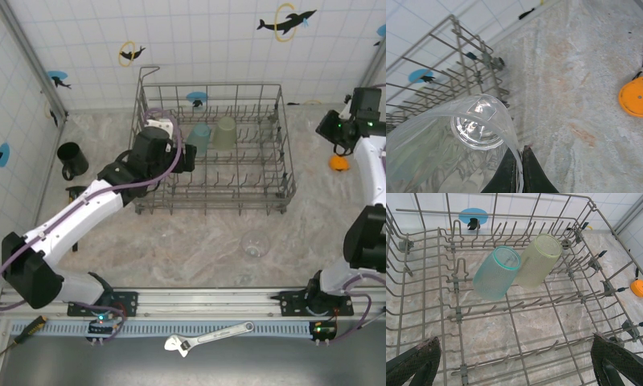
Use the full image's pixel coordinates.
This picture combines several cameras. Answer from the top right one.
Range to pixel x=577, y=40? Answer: 32.8 centimetres
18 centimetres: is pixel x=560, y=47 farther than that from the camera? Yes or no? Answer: yes
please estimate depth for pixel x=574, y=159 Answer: 28.5 centimetres
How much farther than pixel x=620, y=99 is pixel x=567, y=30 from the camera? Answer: 8.9 centimetres
